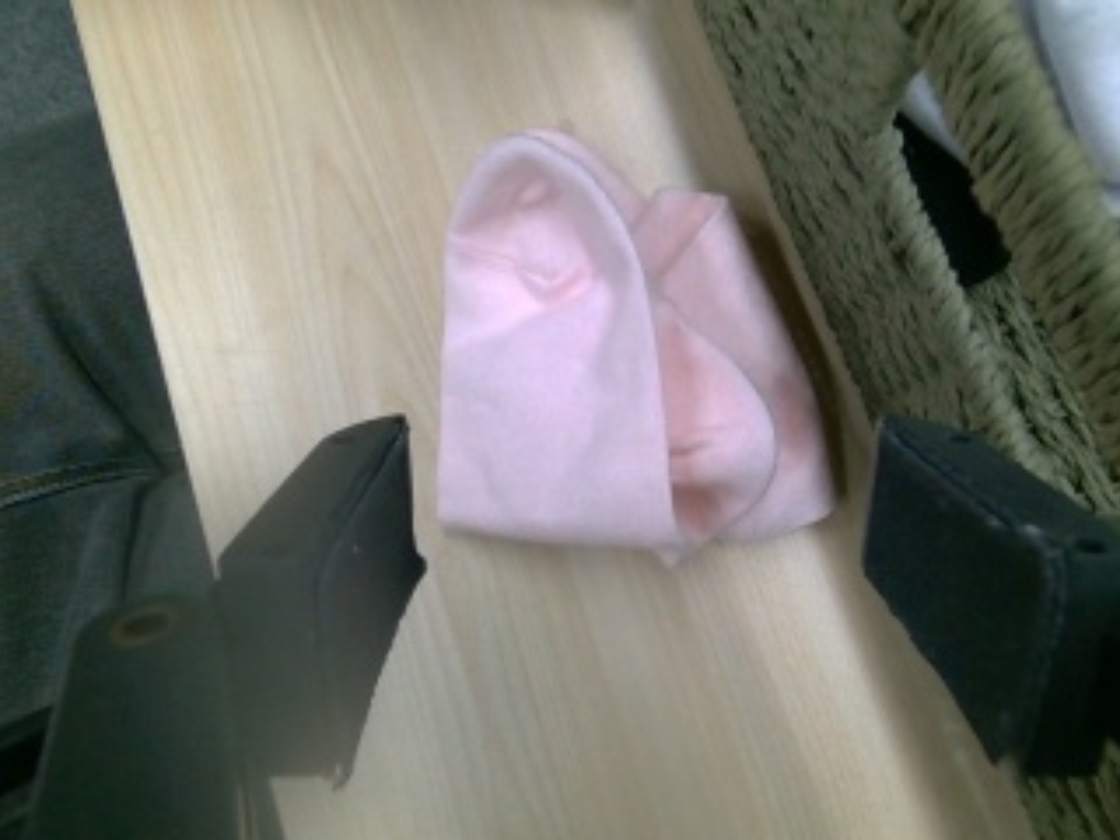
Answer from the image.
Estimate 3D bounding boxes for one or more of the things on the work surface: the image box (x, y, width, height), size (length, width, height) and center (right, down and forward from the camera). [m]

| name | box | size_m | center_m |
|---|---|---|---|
| pink cloth | [438, 133, 395, 431] | [0.108, 0.108, 0.048] | [0.017, -0.021, 0.205] |

